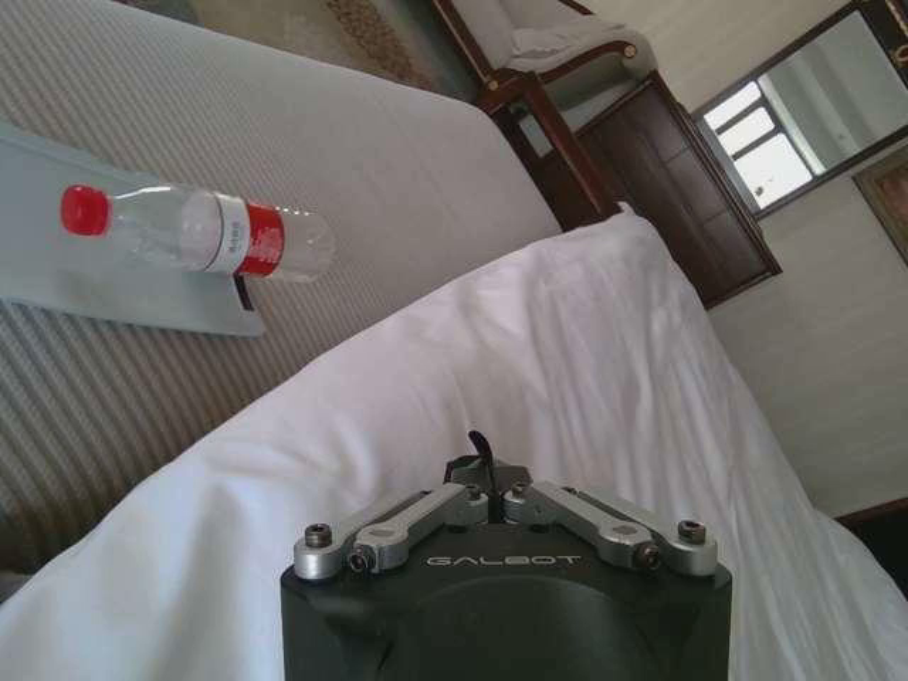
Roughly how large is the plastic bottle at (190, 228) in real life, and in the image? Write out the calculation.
True size ≈ 20.9 cm
Edges: (62, 203), (332, 257)
Size in pixels = sqrt((332 - 62)^2 + (257 - 203)^2) = 275 px
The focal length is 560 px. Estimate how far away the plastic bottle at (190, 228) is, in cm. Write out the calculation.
Distance = focal length * true size / size in pixels = 560 * 20.9 / 275 = 42.6 cm
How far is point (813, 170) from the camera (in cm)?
291.8
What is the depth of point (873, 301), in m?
3.00
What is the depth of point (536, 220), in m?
1.35
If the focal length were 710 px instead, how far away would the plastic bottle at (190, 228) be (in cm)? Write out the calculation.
Distance = focal length * true size / size in pixels = 710 * 20.9 / 275 = 54.0 cm
